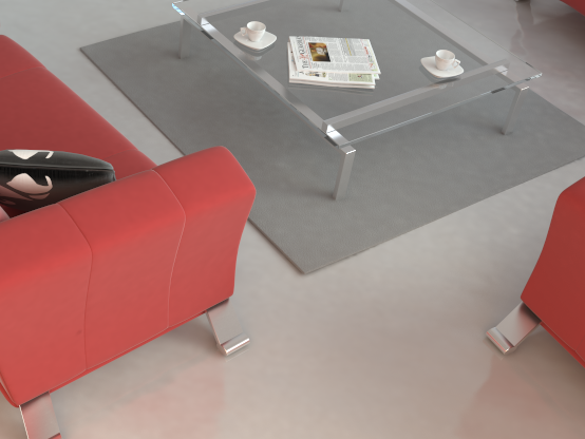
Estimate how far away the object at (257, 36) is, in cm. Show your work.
Endpoints: (247, 22), (270, 46)
True span ≈ 13.5 cm
Apparent span = sqrt((270 - 247)^2 + (46 - 22)^2) = 33 px
Focal length ≈ 940 px
Depth = focal length * true span / apparent span = 940 * 13.5 / 33 = 384.5 cm
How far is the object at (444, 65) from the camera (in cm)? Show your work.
Endpoints: (421, 64), (461, 64)
True span ≈ 16.1 cm
Apparent span = 461 - 421 = 40 px
Depth = focal length * true span / apparent span = 940 * 16.1 / 40 = 378.4 cm
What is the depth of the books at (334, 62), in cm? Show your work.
Endpoints: (288, 60), (378, 64)
True span ≈ 36.3 cm
Apparent span = sqrt((378 - 288)^2 + (64 - 60)^2) = 90 px
Depth = focal length * true span / apparent span = 940 * 36.3 / 90 = 379.1 cm
